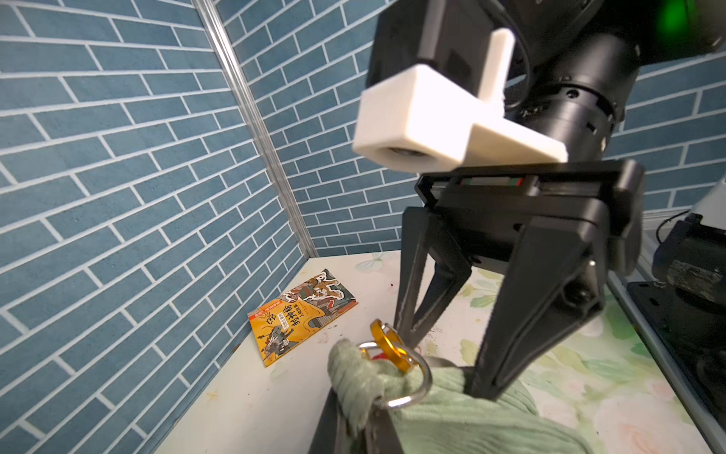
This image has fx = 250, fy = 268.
> Tell me the distance between the camera and the spot at (81, 34).
42.2 cm
> Is the spot at (144, 274) set back farther from the camera than the yellow booklet at (303, 317)?
No
> How far away does the spot at (553, 338) sit from the point where this was shot?
10.6 cm
> Depth of the spot at (237, 250) from the viewer?
65.0 cm
> Relative to the camera, is the spot at (419, 317) nearer than the spot at (155, 27)?
Yes
> Quick one: depth of the spot at (630, 145)?
48.0 cm
